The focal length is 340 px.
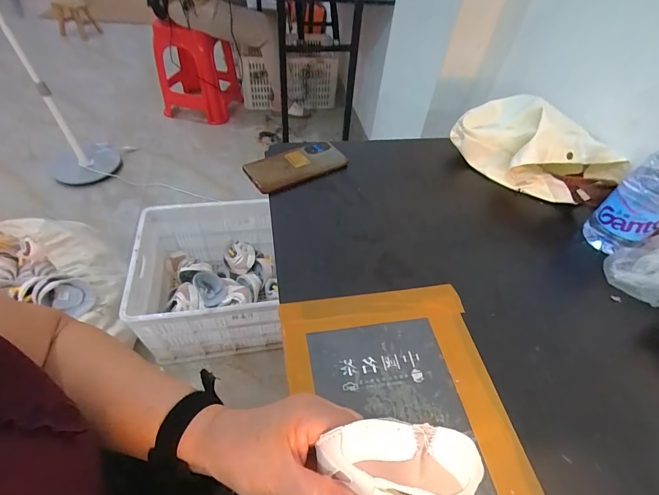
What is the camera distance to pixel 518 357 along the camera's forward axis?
0.38m

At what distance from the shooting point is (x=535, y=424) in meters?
0.34

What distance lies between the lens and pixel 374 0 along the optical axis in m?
1.41

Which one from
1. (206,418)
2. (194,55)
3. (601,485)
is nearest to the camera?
(206,418)

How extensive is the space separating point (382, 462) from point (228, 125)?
2033 millimetres

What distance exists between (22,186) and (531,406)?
2.15m

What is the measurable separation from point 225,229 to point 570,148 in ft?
3.35

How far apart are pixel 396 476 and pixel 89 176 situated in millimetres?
1946

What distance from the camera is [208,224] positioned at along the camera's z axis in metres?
1.20

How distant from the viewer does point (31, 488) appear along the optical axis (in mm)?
196

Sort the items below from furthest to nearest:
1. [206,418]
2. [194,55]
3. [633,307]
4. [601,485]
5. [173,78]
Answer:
[173,78]
[194,55]
[633,307]
[601,485]
[206,418]

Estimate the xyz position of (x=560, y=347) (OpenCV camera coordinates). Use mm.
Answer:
(271, 117, 395)

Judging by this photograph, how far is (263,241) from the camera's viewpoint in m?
1.25

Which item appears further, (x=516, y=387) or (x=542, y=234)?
(x=542, y=234)

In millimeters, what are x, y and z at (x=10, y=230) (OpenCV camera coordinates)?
(-1003, -54, 1063)

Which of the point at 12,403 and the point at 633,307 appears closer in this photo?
the point at 12,403

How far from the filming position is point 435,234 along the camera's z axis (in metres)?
0.50

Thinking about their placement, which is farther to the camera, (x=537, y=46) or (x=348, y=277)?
(x=537, y=46)

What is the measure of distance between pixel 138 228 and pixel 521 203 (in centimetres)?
105.0

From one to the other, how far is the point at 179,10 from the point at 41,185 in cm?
106.8

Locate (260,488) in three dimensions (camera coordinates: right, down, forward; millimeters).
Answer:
(-47, 164, 230)

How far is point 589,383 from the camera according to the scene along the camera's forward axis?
368 millimetres

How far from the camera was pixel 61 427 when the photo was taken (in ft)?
0.75
